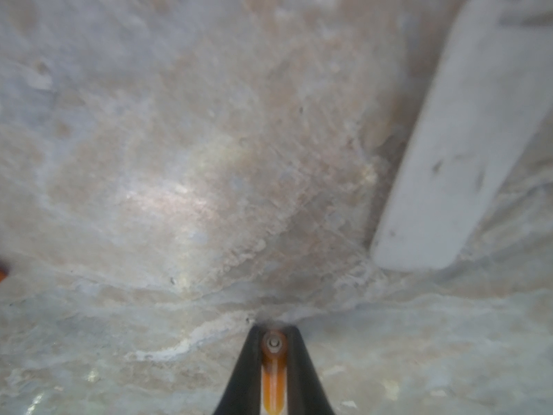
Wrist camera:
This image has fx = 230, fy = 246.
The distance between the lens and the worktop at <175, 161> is 6.3 centimetres.
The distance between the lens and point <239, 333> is 9.6 centimetres.
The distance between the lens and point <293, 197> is 6.7 centimetres.
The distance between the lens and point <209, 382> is 11.4 centimetres.
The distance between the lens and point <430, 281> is 7.9 centimetres.
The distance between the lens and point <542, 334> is 8.9 centimetres.
